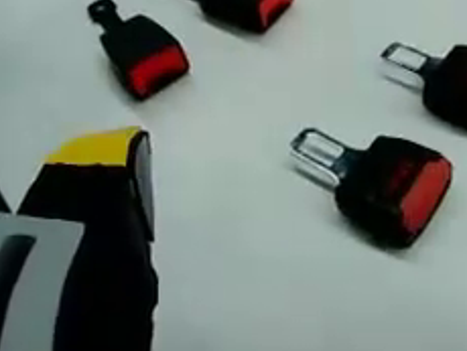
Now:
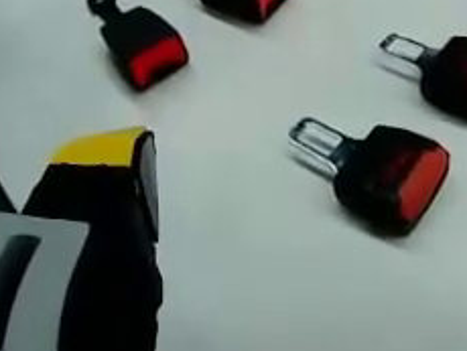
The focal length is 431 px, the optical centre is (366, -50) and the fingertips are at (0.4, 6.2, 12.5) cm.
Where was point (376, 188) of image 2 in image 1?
[378, 200]
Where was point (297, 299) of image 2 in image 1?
[297, 311]
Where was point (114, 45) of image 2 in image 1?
[114, 54]
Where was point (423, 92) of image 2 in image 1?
[425, 101]
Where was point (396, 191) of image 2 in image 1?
[398, 203]
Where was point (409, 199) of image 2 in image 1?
[411, 211]
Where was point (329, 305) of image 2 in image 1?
[330, 318]
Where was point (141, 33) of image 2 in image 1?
[141, 42]
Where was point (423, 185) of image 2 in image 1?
[425, 197]
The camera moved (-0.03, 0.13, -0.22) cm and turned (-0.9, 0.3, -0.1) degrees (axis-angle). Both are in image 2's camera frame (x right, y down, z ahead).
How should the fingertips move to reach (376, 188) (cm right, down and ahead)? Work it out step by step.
Same point in image 1: (378, 200)
Lens distortion: too large to triangulate
Depth ≈ 19.0 cm
Right of the camera ≈ 0.5 cm
Down from the camera ≈ 11.8 cm
From the fingertips = (right, down, depth) - fingertips = (0.5, 11.8, 19.0) - (0.4, 6.2, 12.5) = (0.1, 5.6, 6.5) cm
Between the fingers? no
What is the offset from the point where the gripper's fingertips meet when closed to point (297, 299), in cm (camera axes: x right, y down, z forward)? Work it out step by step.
Same point in image 1: (297, 311)
Lens distortion: too large to triangulate
Depth ≈ 15.3 cm
Right of the camera ≈ -3.3 cm
Down from the camera ≈ 16.6 cm
From the fingertips = (right, down, depth) - fingertips = (-3.3, 16.6, 15.3) - (0.4, 6.2, 12.5) = (-3.7, 10.4, 2.8) cm
Between the fingers? no
